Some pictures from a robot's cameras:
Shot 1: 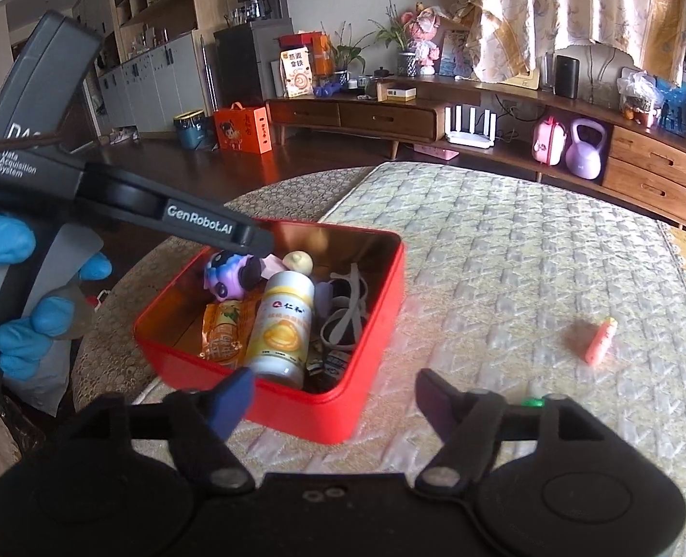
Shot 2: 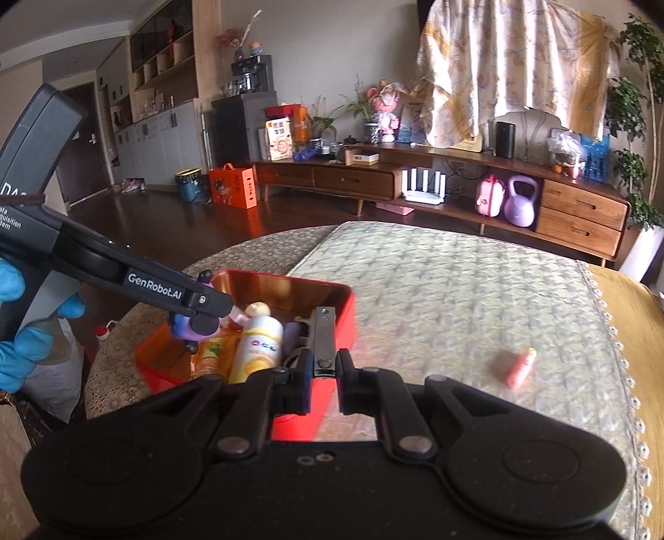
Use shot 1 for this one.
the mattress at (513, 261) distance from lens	38 centimeters
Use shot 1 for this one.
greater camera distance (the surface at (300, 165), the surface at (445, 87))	the surface at (300, 165)
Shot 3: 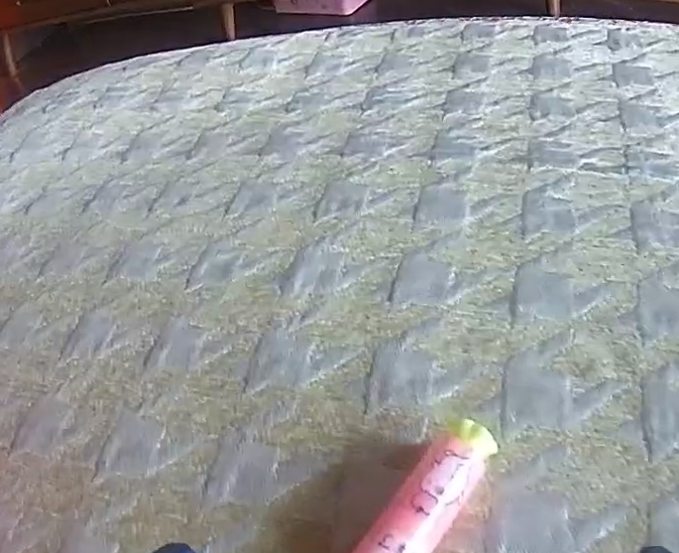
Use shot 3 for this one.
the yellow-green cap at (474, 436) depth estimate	19 centimeters
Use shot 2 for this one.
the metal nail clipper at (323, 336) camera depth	14 centimeters
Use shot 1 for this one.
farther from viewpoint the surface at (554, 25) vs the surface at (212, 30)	the surface at (212, 30)
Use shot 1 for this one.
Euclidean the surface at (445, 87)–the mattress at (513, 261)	157 centimeters
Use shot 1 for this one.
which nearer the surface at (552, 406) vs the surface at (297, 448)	the surface at (552, 406)
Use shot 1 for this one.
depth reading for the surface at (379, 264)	35 centimeters
